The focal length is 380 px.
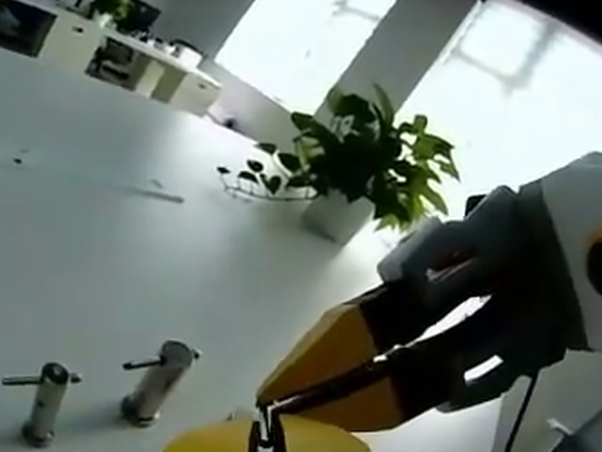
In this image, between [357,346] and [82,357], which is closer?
[357,346]

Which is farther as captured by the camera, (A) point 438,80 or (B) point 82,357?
(A) point 438,80

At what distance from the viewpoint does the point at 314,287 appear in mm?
585

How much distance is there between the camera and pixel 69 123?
0.528m

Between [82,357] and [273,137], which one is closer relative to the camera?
[82,357]

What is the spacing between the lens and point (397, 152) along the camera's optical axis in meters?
0.829

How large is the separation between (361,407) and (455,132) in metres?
2.720

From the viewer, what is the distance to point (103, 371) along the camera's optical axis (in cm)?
22.1

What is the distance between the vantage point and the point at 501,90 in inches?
92.44

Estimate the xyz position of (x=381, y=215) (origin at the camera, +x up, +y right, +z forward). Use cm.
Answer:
(2.3, 16.7, 78.1)

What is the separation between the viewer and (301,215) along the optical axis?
91.7cm

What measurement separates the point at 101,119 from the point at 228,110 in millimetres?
3406

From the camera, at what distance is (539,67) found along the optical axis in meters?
2.199

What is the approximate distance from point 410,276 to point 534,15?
3238 mm

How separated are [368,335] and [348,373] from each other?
0.050ft

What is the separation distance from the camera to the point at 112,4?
2.512 meters

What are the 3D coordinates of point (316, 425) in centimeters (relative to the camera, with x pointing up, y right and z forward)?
(-6.1, 0.6, 10.7)

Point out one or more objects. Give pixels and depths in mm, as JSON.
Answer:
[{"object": "fitted cotter pin", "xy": [42, 380], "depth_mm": 129}]
